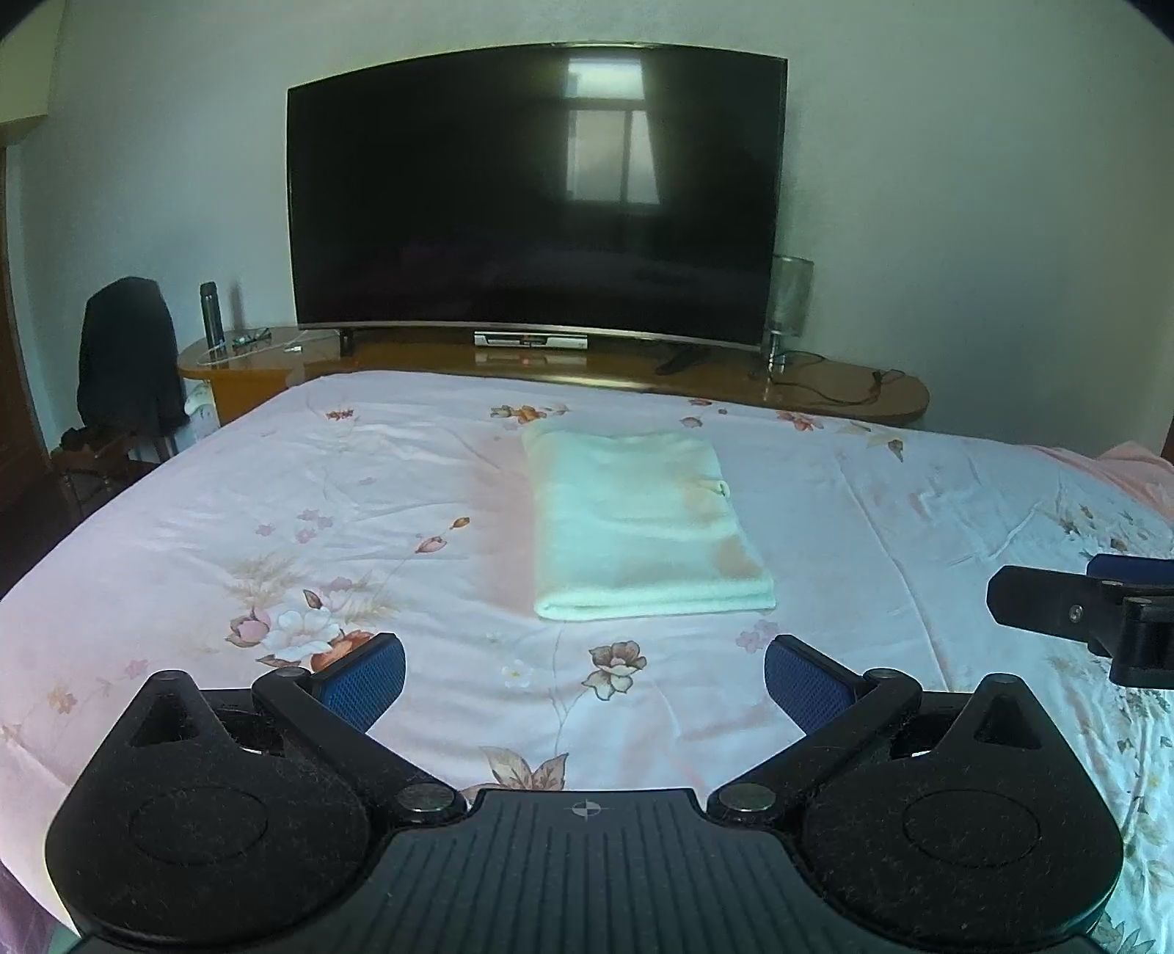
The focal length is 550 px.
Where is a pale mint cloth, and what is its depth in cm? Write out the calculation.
Pixel: (639, 525)
Opposite edges: (534, 525), (735, 513)
Apparent size = sqrt((735 - 534)^2 + (525 - 513)^2) = 201 px
Physical size ≈ 17.7 cm
Distance from the camera = focal length * physical size / apparent size = 550 * 17.7 / 201 = 48.4 cm
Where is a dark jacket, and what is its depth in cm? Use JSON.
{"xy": [129, 360], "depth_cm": 153.1}
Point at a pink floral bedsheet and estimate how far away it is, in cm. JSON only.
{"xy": [294, 514], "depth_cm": 48.7}
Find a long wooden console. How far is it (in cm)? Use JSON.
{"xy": [866, 409], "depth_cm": 109.1}
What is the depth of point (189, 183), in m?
1.32
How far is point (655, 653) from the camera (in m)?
0.37
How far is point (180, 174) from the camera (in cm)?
130.1
